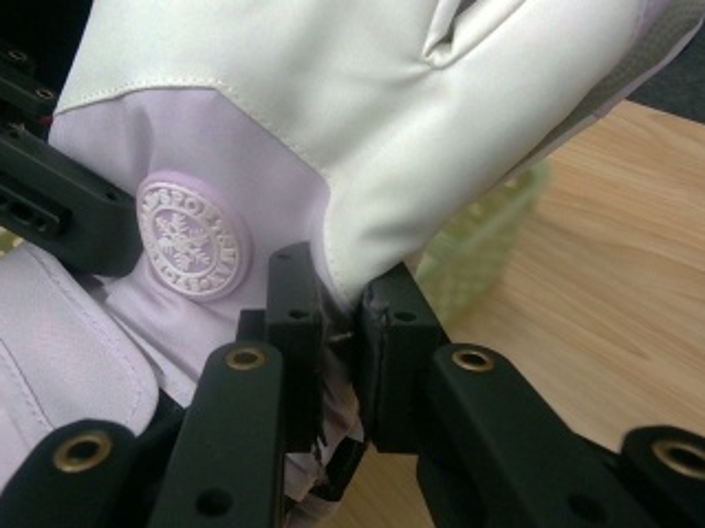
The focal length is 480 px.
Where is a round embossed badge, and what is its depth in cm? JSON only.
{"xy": [194, 236], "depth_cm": 10.1}
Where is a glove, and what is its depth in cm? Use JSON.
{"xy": [291, 122], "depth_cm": 8.9}
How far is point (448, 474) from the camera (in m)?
0.07
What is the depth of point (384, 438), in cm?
8.3
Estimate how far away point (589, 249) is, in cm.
29.0
